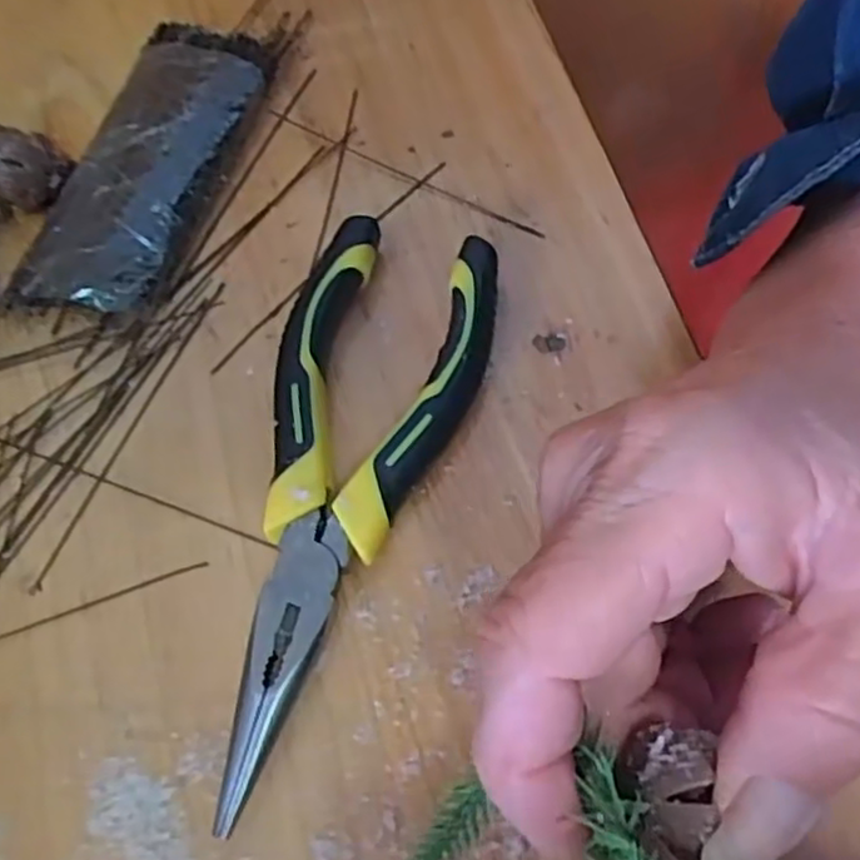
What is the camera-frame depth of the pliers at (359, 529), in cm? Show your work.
Edges: (479, 238), (216, 836)
True span parallel to the image plane ≈ 17.0 cm
Span in the image = √((479 - 216)² + (836 - 238)²) = 653 px
Focal length ≈ 820 px
Distance from the camera = focal length × true span / span in the image = 820 × 17.0 / 653 = 21.3 cm
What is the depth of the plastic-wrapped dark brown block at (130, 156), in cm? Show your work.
Edges: (230, 33), (74, 306)
True span parallel to the image plane ≈ 9.7 cm
Span in the image = √((230 - 74)² + (306 - 33)²) = 314 px
Distance from the camera = focal length × true span / span in the image = 820 × 9.7 / 314 = 25.3 cm
